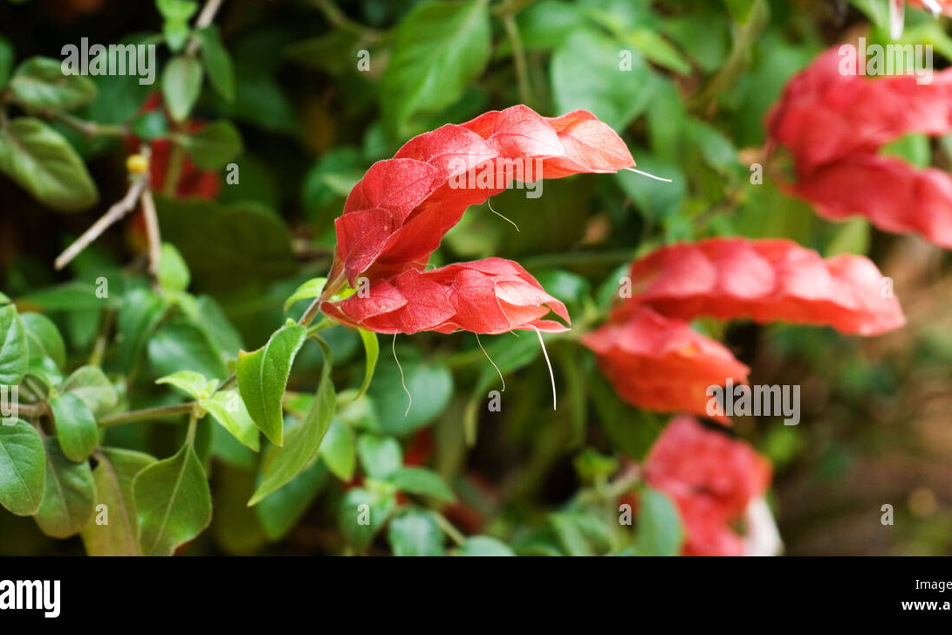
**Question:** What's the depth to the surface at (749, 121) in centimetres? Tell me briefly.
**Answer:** That's 40 cm.

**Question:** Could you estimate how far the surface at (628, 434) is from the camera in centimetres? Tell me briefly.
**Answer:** Roughly 36 cm from the viewpoint.

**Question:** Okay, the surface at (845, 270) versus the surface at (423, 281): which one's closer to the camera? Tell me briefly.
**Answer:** The surface at (423, 281) is nearer the lens.

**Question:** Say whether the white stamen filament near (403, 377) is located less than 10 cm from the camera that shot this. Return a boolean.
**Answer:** false

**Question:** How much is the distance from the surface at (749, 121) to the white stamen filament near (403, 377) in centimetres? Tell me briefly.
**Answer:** They're about 13 cm apart.

